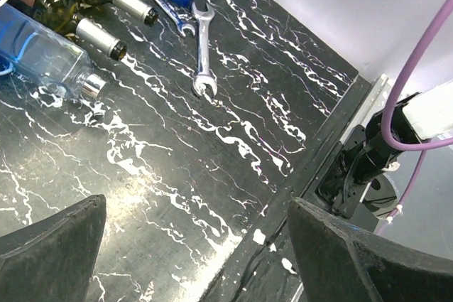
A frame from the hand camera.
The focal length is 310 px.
camera depth of the wrench at column 202, row 80 ... 0.512 metres.
axial distance tip to the wine bottle at column 52, row 6 ... 0.344 metres.
